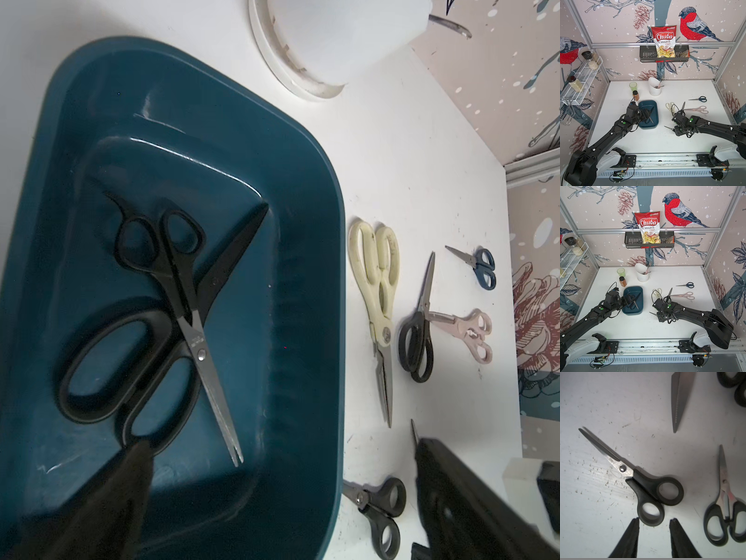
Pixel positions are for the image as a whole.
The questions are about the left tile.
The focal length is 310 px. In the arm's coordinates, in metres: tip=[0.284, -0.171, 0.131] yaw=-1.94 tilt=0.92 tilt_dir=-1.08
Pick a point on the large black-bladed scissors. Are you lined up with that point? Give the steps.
Large black-bladed scissors: pixel (217, 279)
Going straight down, the gripper lands at: (154, 395)
Gap right in the picture ≈ 0.033 m
Gap up in the picture ≈ 0.066 m
Picture right, in the arm's axes = (cos(yaw), sin(yaw)) = (cos(-1.94), sin(-1.94)) = (-0.361, -0.933)
Picture up, in the arm's axes = (-sin(yaw), cos(yaw)) = (0.933, -0.361)
Move = gap right × picture right + gap up × picture up = 0.033 × (-0.361, -0.933) + 0.066 × (0.933, -0.361) = (0.050, -0.055) m
Target = tip + move = (0.284, -0.171) + (0.050, -0.055) = (0.334, -0.226) m
Length of the move = √(0.050² + (-0.055)²) = 0.074 m
Lined up (within 0.02 m)? 0.074 ≥ 0.02, so no
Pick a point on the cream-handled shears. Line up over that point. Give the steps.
Cream-handled shears: pixel (376, 291)
Going straight down, the gripper lands at: (154, 395)
Gap right in the picture ≈ 0.216 m
Gap up in the picture ≈ 0.074 m
Picture right, in the arm's axes = (cos(yaw), sin(yaw)) = (cos(-1.94), sin(-1.94)) = (-0.361, -0.933)
Picture up, in the arm's axes = (-sin(yaw), cos(yaw)) = (0.933, -0.361)
Move = gap right × picture right + gap up × picture up = 0.216 × (-0.361, -0.933) + 0.074 × (0.933, -0.361) = (-0.009, -0.228) m
Target = tip + move = (0.284, -0.171) + (-0.009, -0.228) = (0.275, -0.399) m
Length of the move = √((-0.009)² + (-0.228)²) = 0.228 m
Lined up before the move (within 0.02 m)? 0.228 ≥ 0.02, so no
